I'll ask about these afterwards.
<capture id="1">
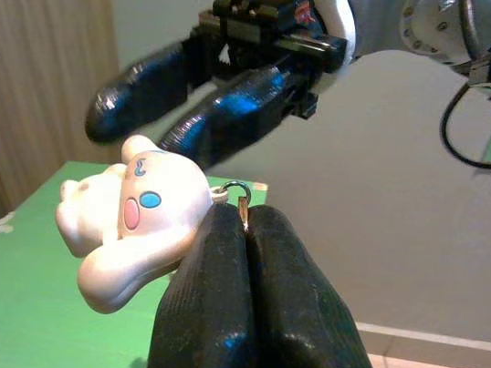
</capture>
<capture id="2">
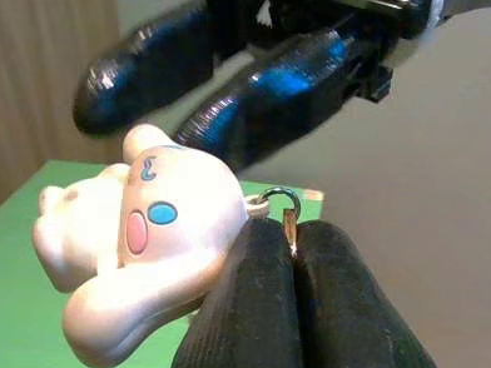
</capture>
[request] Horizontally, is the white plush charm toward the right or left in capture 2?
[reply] left
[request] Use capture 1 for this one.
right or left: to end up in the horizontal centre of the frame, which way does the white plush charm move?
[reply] right
